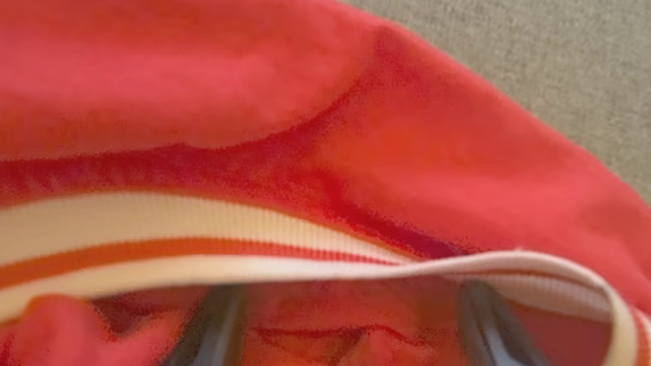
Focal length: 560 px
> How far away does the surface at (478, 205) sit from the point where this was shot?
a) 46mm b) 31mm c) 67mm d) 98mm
d
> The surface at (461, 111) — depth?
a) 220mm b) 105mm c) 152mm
b
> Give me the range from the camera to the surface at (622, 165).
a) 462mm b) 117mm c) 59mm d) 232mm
b
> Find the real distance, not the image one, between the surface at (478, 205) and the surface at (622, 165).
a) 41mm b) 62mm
a
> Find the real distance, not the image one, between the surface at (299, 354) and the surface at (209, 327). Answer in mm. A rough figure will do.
17mm
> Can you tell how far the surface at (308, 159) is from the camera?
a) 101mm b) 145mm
a
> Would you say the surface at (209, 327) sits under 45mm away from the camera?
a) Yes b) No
b
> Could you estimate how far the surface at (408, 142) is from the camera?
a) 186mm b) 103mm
b
